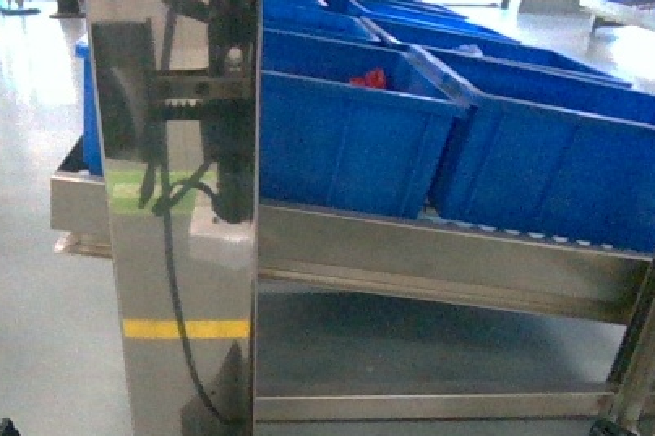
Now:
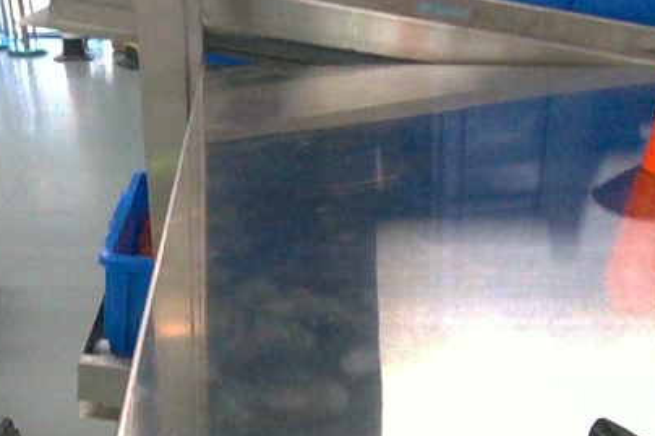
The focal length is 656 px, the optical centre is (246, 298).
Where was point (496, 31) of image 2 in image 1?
out of view
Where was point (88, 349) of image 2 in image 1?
[65, 170]
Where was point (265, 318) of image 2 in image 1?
out of view
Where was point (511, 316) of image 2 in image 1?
out of view
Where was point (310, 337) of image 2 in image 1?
out of view
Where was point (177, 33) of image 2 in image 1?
out of view
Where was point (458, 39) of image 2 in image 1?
out of view
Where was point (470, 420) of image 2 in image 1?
out of view
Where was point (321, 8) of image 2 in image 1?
out of view
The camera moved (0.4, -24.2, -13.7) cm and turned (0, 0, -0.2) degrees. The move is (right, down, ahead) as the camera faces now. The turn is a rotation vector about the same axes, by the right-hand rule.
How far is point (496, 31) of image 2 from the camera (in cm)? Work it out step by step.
Match in image 1: out of view, so can't triangulate
Depth ≈ 69.7 cm
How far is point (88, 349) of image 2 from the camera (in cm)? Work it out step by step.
Match in image 1: (65, 170)
Lens distortion: small
With the camera's turn undone = (65, 170) rotated by (0, 0, 0.2) degrees = (65, 169)
Disparity in y = 169 - 349 = -180 px
Pixels from centre = 169 - 298 = -129 px
Depth = (focal length · move down - pixels from centre · move ahead) / disparity = (656 · (-24.2) - (-129) · (-13.7)) / (-180) = (-15875.2 - 1767.3) / (-180) = -17642.5 / (-180) = 98.0 cm
